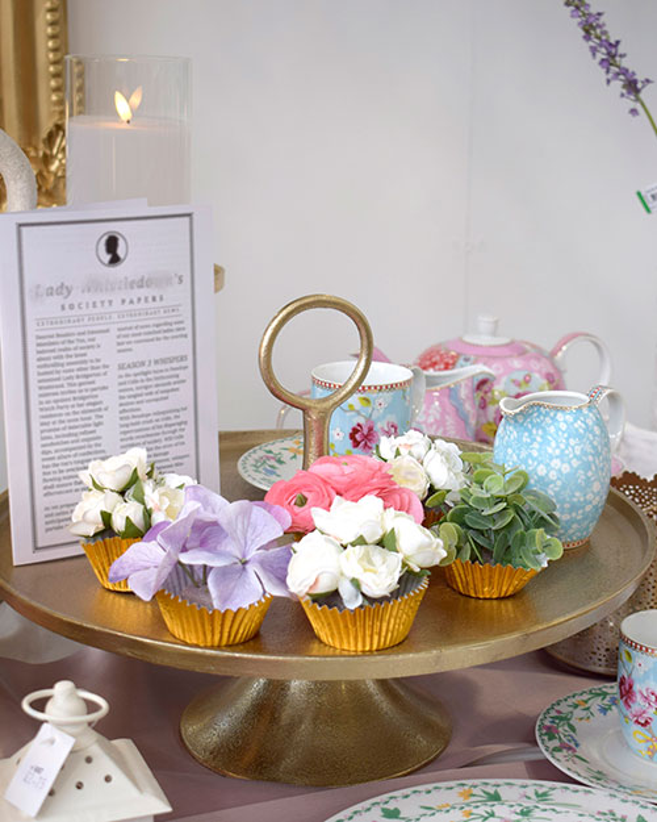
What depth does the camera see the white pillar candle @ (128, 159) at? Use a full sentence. The white pillar candle @ (128, 159) lies at roughly 1.281 m from the camera.
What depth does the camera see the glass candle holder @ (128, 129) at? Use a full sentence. The glass candle holder @ (128, 129) lies at roughly 1.280 m from the camera.
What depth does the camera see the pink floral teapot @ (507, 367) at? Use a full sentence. The pink floral teapot @ (507, 367) lies at roughly 1.368 m from the camera.
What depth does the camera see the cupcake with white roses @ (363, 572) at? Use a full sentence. The cupcake with white roses @ (363, 572) lies at roughly 0.906 m from the camera.
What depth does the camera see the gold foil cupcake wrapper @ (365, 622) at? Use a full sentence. The gold foil cupcake wrapper @ (365, 622) lies at roughly 0.912 m from the camera.
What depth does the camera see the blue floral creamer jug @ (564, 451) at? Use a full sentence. The blue floral creamer jug @ (564, 451) lies at roughly 1.064 m from the camera.
